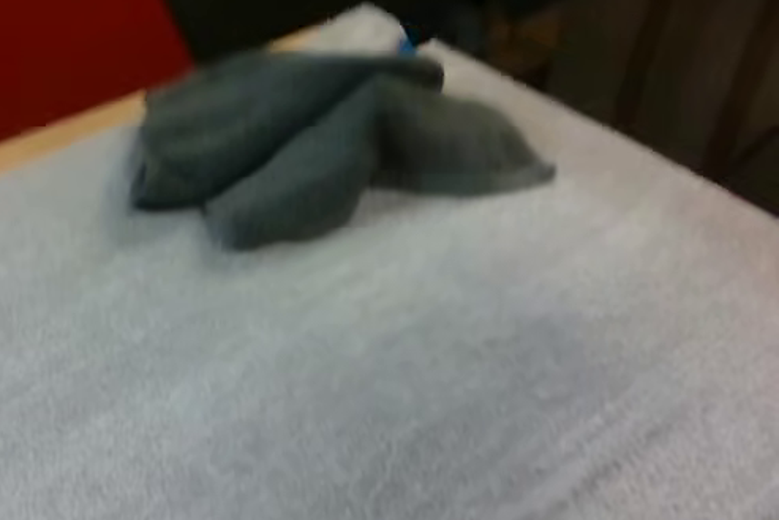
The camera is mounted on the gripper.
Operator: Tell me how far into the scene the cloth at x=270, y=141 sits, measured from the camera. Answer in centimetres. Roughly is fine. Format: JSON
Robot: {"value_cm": 62}
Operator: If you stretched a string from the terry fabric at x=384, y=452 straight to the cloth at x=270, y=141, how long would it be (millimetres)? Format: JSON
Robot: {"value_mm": 243}
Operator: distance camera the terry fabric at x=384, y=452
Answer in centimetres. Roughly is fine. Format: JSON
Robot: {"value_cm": 46}
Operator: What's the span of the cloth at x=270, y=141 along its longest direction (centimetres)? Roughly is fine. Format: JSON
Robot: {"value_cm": 23}
